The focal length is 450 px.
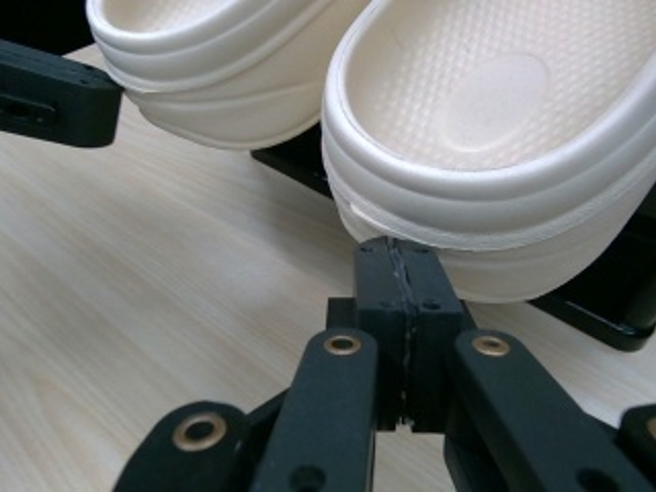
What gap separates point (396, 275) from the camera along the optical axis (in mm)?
87

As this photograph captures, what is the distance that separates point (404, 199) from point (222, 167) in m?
0.25

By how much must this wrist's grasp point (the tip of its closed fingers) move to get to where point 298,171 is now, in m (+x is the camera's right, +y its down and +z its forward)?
(-0.034, -0.056, 0.188)

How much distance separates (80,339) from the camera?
0.23 metres

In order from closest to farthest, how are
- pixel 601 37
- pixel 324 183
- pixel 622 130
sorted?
1. pixel 622 130
2. pixel 601 37
3. pixel 324 183

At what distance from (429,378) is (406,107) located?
0.11 metres

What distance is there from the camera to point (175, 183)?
310 mm

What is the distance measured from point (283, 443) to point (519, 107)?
0.12 meters

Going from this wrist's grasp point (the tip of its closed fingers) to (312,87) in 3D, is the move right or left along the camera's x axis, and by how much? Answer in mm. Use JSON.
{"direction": "left", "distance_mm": 20}

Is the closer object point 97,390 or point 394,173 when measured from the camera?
point 394,173

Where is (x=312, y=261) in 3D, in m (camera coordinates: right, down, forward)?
(-0.008, 0.009, 0.256)

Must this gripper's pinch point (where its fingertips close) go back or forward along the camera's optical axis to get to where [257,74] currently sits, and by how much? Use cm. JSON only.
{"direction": "forward", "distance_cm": 3.8}

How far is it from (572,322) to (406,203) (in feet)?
0.54

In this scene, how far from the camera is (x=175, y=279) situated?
252 millimetres

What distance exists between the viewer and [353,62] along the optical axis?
0.447 feet

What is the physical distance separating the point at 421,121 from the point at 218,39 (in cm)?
7.0

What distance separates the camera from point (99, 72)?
6.12 inches

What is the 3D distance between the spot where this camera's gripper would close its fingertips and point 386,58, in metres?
0.09

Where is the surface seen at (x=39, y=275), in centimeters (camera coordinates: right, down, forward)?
(-16.2, 1.7, 25.9)

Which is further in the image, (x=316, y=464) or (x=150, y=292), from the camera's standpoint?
(x=150, y=292)

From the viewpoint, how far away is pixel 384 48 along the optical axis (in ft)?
0.51

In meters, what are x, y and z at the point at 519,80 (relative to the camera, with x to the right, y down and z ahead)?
(0.063, -0.054, 0.143)

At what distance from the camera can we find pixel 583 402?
192mm

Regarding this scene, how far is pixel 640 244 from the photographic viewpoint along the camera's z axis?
185 mm

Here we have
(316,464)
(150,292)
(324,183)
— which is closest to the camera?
(316,464)

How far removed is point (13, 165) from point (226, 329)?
229mm
